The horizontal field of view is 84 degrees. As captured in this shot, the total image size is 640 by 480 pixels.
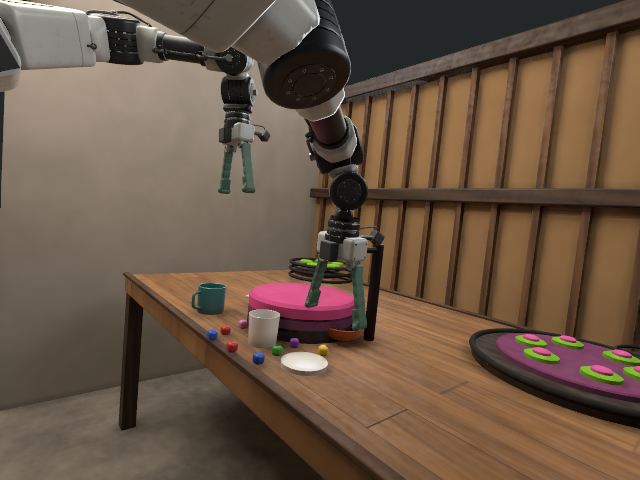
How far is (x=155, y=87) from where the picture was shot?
222.6 centimetres

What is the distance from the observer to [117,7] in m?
2.05

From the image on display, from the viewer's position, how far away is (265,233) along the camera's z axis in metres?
2.85

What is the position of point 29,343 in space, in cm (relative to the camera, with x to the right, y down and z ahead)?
(-159.1, 56.7, 196.4)

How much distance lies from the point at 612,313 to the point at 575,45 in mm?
1262

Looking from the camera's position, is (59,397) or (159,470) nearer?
(159,470)

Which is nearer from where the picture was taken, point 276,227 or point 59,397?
point 59,397

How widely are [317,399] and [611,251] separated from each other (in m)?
1.56

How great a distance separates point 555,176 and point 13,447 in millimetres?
2870

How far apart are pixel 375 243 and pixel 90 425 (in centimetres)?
196.6

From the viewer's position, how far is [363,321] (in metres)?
0.68

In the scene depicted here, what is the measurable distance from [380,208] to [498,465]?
2.06 metres

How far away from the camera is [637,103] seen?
1.53 m

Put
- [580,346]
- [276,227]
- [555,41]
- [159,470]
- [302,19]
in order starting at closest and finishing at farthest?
[302,19] < [580,346] < [159,470] < [555,41] < [276,227]

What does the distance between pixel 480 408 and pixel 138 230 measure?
2.13m

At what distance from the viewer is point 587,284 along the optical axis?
5.413ft

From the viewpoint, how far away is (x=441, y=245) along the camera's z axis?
221.9 cm

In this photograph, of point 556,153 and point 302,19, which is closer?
point 302,19

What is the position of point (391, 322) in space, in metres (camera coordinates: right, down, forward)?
(0.285, 0.329, 1.429)

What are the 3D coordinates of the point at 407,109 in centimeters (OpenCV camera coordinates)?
(59.6, -88.9, 244.4)

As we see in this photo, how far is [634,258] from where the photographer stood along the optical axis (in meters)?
1.53

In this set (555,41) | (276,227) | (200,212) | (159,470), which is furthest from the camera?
(276,227)

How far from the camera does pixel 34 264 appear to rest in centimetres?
194.0
